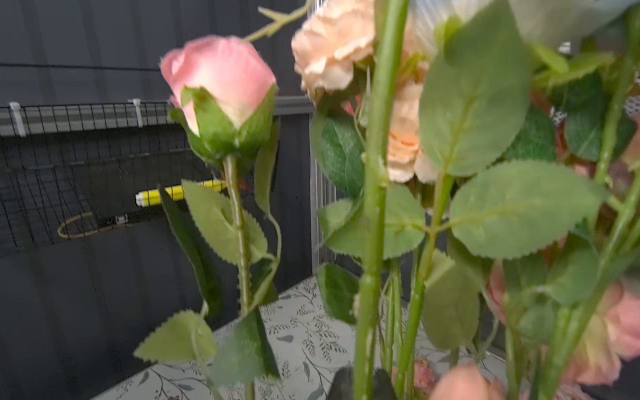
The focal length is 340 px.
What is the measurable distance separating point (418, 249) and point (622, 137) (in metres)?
0.093

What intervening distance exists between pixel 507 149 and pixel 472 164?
0.046 ft

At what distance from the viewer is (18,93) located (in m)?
0.451

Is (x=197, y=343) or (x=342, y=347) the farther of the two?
(x=342, y=347)

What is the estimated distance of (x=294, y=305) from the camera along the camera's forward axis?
70.4 cm

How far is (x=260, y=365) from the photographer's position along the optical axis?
0.122 metres

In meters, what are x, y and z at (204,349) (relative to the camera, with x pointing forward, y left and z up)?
(0.162, 0.051, -0.063)

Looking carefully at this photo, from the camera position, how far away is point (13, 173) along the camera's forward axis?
1.518 ft

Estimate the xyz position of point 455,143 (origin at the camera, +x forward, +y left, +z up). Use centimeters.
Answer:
(12.8, -5.5, 2.1)

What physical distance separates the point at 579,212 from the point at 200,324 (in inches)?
6.44

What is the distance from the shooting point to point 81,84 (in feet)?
1.600

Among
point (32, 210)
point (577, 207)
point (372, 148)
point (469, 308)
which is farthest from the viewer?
point (32, 210)

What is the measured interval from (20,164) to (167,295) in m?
0.286

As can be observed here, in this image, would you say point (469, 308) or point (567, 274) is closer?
point (567, 274)

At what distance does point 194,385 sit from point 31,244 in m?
0.285

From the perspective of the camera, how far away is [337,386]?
84mm

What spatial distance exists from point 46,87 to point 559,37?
1.826 feet

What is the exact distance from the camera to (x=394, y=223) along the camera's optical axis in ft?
0.475

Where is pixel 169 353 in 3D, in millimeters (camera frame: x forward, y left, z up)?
(166, 68, -66)

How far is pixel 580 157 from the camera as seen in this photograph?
5.16 inches

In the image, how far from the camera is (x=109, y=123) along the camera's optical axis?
0.505 meters

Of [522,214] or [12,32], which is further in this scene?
[12,32]

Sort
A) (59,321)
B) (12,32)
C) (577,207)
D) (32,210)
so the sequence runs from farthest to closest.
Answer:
(59,321)
(32,210)
(12,32)
(577,207)
